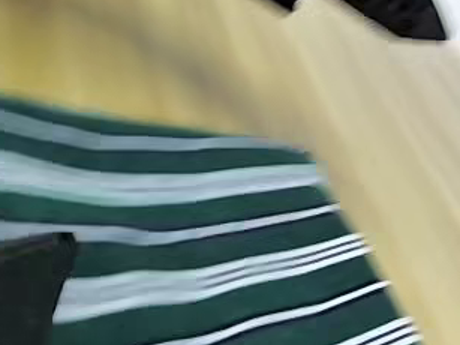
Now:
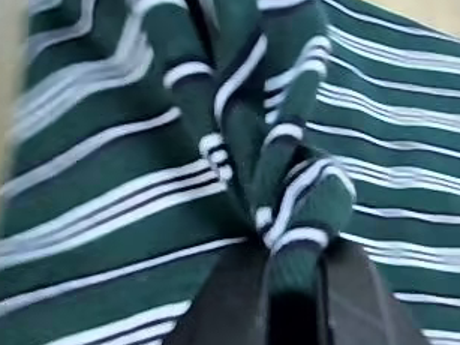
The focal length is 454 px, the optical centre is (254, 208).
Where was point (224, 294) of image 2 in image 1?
on the gripper
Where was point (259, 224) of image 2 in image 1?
moved
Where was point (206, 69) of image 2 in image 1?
moved
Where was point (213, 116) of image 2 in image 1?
moved
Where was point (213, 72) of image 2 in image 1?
moved
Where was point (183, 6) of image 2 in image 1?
moved
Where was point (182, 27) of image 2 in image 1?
moved
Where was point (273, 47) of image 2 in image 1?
moved
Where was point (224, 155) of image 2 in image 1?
moved
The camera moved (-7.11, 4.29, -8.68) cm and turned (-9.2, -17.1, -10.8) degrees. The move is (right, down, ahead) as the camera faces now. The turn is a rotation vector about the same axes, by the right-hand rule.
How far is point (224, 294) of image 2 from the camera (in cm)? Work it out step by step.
Match in image 1: it moves with the camera, so can't triangulate
Estimated depth ≈ 7.0 cm
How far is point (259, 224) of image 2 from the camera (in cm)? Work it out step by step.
Match in image 1: it moved, so can't triangulate
Estimated depth ≈ 8.1 cm
